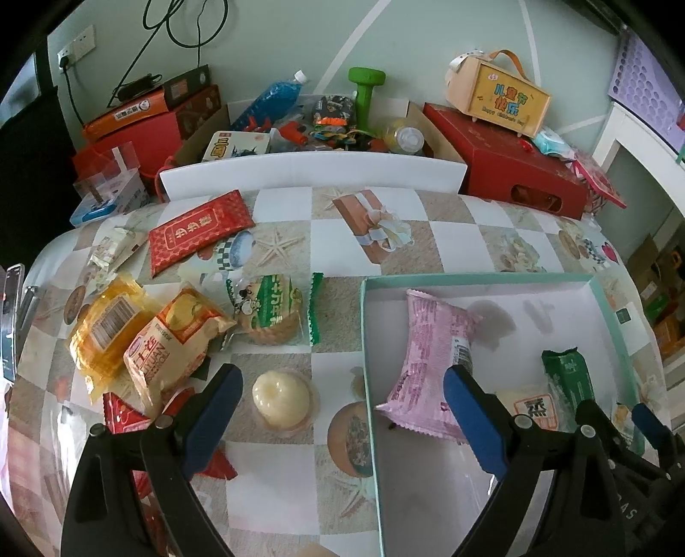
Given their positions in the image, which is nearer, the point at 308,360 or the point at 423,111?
the point at 308,360

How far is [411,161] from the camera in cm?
28.0

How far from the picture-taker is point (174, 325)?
0.486 feet

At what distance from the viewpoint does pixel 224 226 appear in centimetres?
23.2

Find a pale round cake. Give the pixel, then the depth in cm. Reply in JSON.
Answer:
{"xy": [281, 398], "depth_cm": 13.4}

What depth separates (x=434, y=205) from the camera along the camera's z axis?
272mm

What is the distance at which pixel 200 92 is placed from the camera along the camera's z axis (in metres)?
0.340

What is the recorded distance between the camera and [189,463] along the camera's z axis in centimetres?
5.7

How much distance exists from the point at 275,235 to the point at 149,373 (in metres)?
0.164

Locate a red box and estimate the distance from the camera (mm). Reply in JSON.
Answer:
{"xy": [513, 167], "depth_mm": 324}

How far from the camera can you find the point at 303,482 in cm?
13.5

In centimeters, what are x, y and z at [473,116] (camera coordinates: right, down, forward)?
(26.1, -35.2, 38.4)

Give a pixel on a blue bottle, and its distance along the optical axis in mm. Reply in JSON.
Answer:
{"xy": [274, 99], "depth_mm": 375}

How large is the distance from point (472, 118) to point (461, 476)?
57.9 cm

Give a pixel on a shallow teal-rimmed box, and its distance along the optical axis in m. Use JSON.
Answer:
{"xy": [471, 279], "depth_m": 0.195}

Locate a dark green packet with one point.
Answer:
[569,377]

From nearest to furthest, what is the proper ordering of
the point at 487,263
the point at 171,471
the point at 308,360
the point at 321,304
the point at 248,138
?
the point at 171,471 → the point at 308,360 → the point at 321,304 → the point at 487,263 → the point at 248,138

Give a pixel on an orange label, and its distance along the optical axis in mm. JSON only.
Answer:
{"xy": [531, 406], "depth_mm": 114}

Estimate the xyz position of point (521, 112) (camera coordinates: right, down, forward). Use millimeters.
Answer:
(375, -380, 349)

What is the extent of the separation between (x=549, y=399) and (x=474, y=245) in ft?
0.573

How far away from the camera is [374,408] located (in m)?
0.139

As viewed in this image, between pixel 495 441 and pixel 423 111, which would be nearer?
pixel 495 441

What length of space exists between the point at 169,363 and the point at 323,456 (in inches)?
4.60
